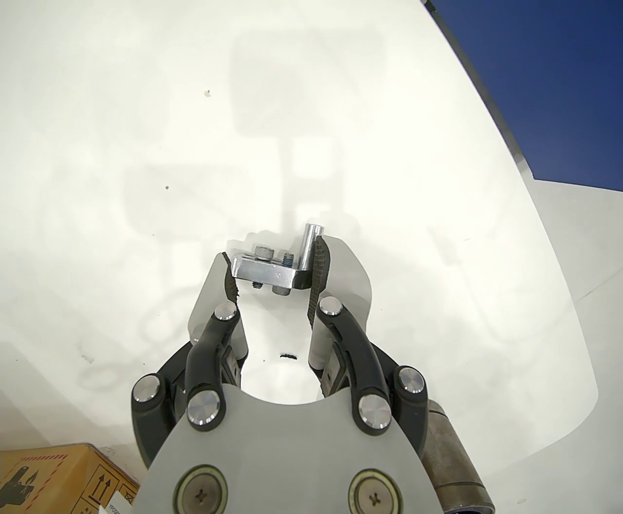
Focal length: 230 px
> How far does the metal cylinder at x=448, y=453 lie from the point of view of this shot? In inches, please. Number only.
5.4
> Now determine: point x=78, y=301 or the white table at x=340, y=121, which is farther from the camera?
point x=78, y=301
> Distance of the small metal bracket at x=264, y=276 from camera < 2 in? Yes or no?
No
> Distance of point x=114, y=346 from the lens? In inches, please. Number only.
6.6
